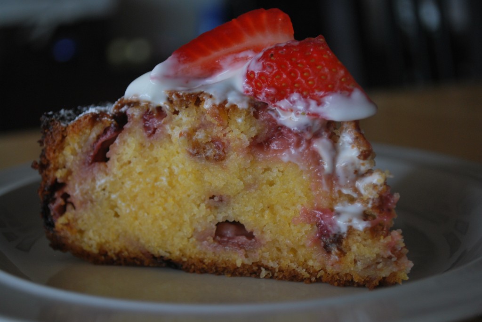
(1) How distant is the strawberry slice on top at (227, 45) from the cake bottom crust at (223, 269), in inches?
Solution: About 2.5 inches.
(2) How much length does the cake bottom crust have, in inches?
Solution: About 4.0 inches.
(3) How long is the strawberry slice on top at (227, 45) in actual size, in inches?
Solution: About 1.7 inches.
